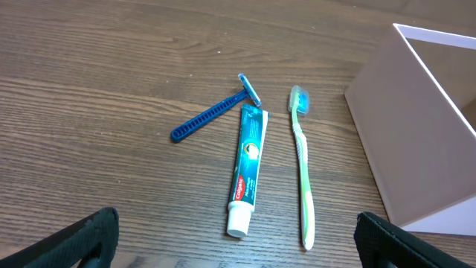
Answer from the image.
Is the toothpaste tube at 253,115 too wide to fit between gripper fingers opened all the way to 1 cm? yes
With the blue razor at 198,121 as reference, answer right or left: where is the green toothbrush at 300,100 in the image? right
Seen in the photo, is the blue razor at 198,121 positioned left or right of the box at 410,93? left
For the toothpaste tube at 253,115, the stationary target, which direction must the box at 410,93 be moved horizontally in the image? left
